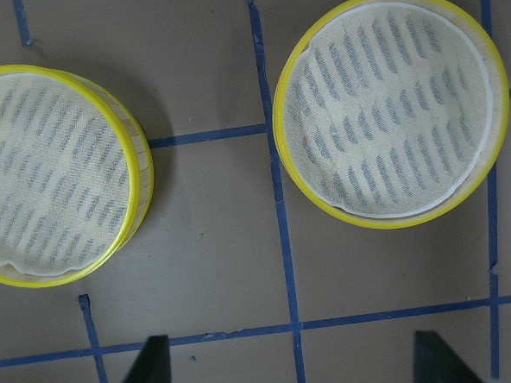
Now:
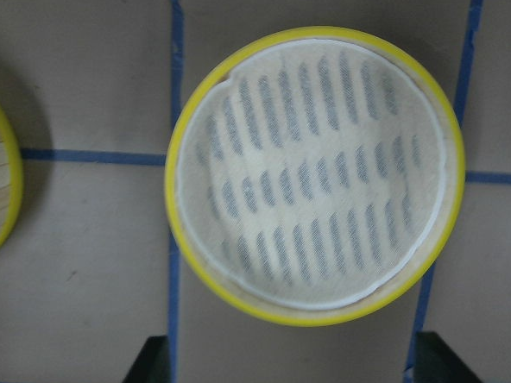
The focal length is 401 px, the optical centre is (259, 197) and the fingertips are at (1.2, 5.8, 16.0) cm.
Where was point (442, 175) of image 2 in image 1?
[488, 90]
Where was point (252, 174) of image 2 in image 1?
[335, 121]
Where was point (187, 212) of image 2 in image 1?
[293, 159]
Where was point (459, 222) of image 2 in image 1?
[508, 132]
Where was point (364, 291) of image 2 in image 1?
[445, 194]
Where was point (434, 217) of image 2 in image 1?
[489, 125]
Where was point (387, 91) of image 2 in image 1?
[430, 34]
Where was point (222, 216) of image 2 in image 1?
[317, 159]
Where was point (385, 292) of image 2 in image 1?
[463, 190]
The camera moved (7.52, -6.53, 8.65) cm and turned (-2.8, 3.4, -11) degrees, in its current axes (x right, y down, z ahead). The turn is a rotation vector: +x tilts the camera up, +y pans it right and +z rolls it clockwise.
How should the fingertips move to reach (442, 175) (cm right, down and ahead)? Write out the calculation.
Same point in image 1: (488, 90)
Lens distortion: small
Corrected for the turn = (488, 90) rotated by (2.8, -3.4, 11) degrees = (477, 115)
Disparity in y = 115 − 175 = -60 px
Pixels from centre = 115 − 197 = -82 px
Depth = (focal length × move down − pixels from centre × move ahead) ÷ disparity = (401 × (-6.53) − (-82) × 8.65) ÷ (-60) = (-2618.53 − (-709.3)) ÷ (-60) = -1909.23 ÷ (-60) = 31.8 cm
Right of the camera = (x − centre x) × depth ÷ focal length = (442 − 259) × 31.8 ÷ 401 = 14.5 cm
Down from the camera = (y − centre y) × depth ÷ focal length = (175 − 197) × 31.8 ÷ 401 = -1.7 cm
From the fingertips = (right, down, depth) − fingertips = (14.5, -1.7, 31.8) − (1.2, 5.8, 16.0) = (13.3, -7.5, 15.8) cm
Between the fingers? no
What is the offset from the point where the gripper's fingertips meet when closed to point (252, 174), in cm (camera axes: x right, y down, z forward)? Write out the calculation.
Same point in image 1: (335, 121)
Lens distortion: small
Corrected for the turn = (335, 121) rotated by (2.8, -3.4, 11) degrees = (326, 115)
Disparity in x = 326 − 252 = 74 px
Pixels from centre = 326 − 259 = 67 px
Depth = (focal length × move right − pixels from centre × move ahead) ÷ disparity = (401 × 7.52 − 67 × 8.65) ÷ 74 = (3015.52 − 579.55) ÷ 74 = 2435.97 ÷ 74 = 32.9 cm
Right of the camera = (x − centre x) × depth ÷ focal length = (252 − 259) × 32.9 ÷ 401 = -0.6 cm
Down from the camera = (y − centre y) × depth ÷ focal length = (174 − 197) × 32.9 ÷ 401 = -1.9 cm
From the fingertips = (right, down, depth) − fingertips = (-0.6, -1.9, 32.9) − (1.2, 5.8, 16.0) = (-1.8, -7.7, 16.9) cm
Between the fingers? no
